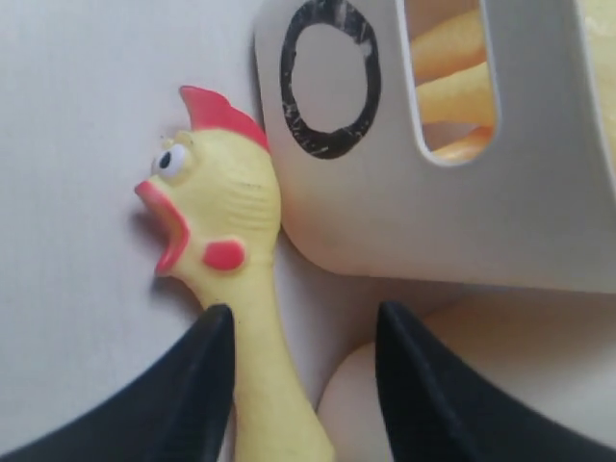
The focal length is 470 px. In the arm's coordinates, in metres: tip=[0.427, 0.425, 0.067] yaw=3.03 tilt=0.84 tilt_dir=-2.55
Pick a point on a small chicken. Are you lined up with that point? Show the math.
Small chicken: at (213, 192)
Spot straight below the gripper: (154, 314)
Offset right in the image ≈ 0.009 m
Offset up in the image ≈ 0.047 m
Image right, in the arm's axes = (cos(yaw), sin(yaw)) = (cos(3.03), sin(3.03)) = (-0.994, 0.111)
Image up, in the arm's axes = (-sin(yaw), cos(yaw)) = (-0.111, -0.994)
Move = offset right × image right + offset up × image up = 0.009 × (-0.994, 0.111) + 0.047 × (-0.111, -0.994) = (-0.014, -0.046) m
Target = tip + move = (0.427, 0.425) + (-0.014, -0.046) = (0.413, 0.379) m
Length of the move = √((-0.014)² + (-0.046)²) = 0.048 m
Lined up (within 0.02 m)? 0.048 ≥ 0.02, so no
